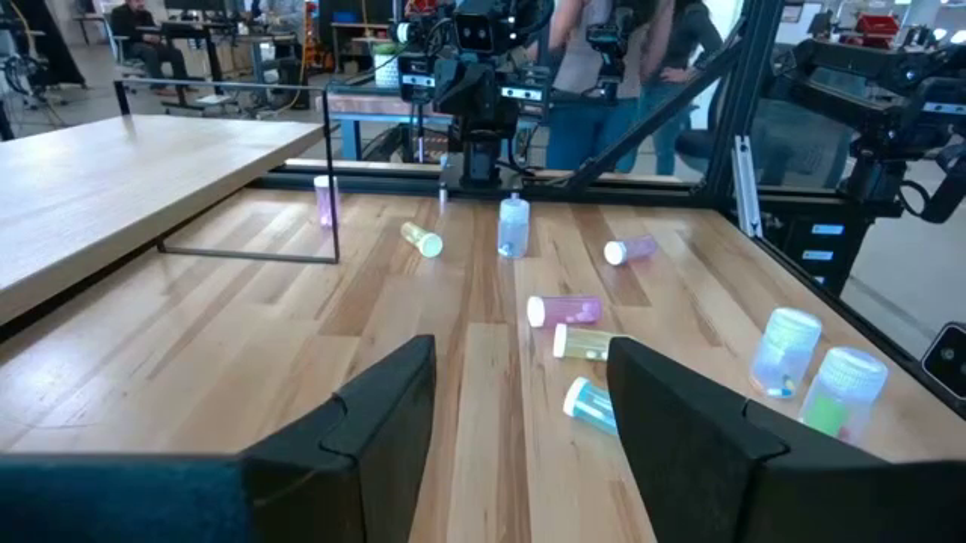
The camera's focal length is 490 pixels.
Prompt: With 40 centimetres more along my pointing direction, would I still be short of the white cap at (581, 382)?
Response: Nope

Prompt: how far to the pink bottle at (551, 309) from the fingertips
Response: About 31.7 centimetres from the pink bottle at (551, 309).

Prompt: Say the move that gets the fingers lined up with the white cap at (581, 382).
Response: You'd go 5.3 centimetres right and 12.2 centimetres down.

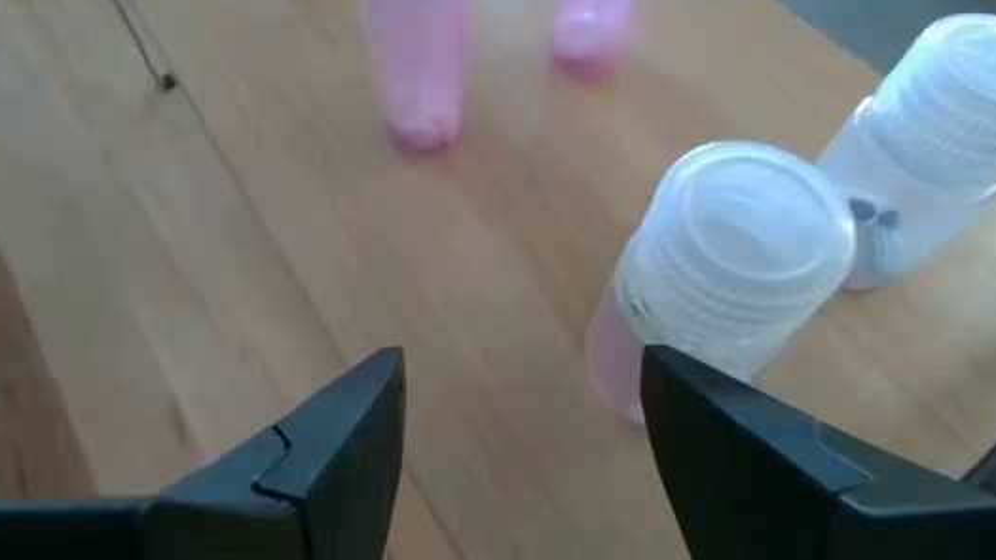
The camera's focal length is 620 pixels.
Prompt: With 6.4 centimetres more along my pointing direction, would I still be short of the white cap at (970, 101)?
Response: Nope

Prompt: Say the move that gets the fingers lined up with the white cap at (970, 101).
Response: You'd go 8.8 centimetres right and 4.3 centimetres up.

